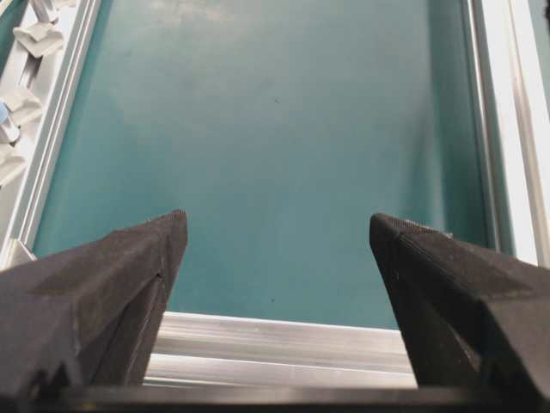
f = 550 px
What is the distance between the camera and the surface at x=292, y=305? A rough figure will do.
28 cm
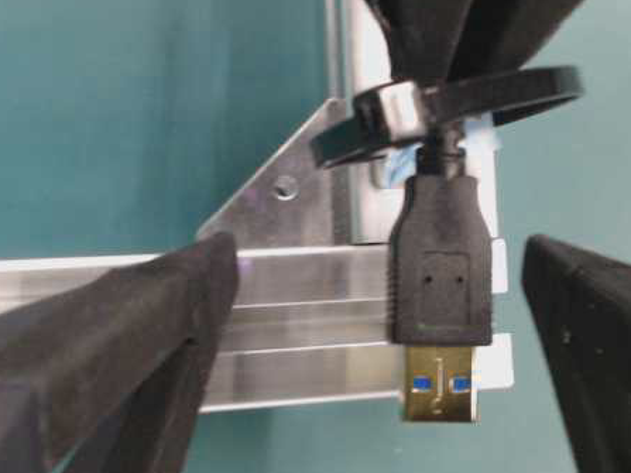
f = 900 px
What is the distance between the camera and the surface at x=130, y=57? A rough figure will do.
20 cm
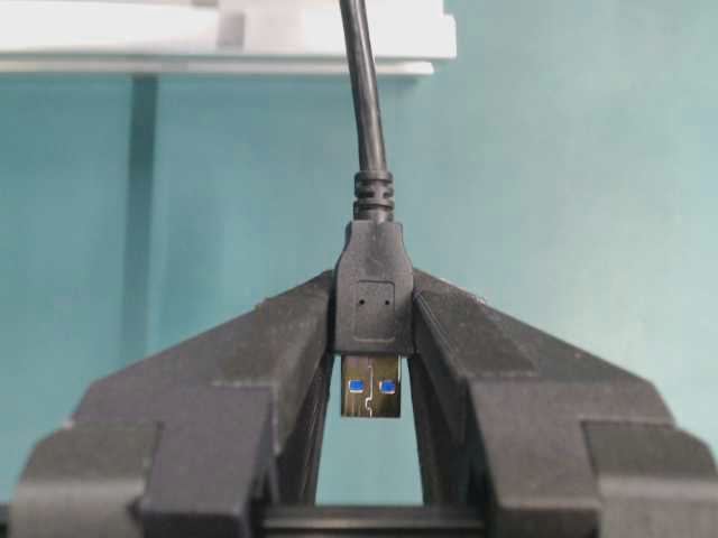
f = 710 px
What is the distance between the camera and the surface at x=422, y=83? A rough figure will do.
23 cm
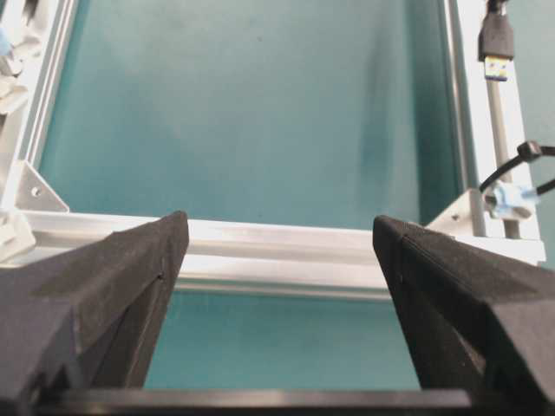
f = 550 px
What is the distance between the camera and the surface at x=349, y=28? A rough figure will do.
37 cm
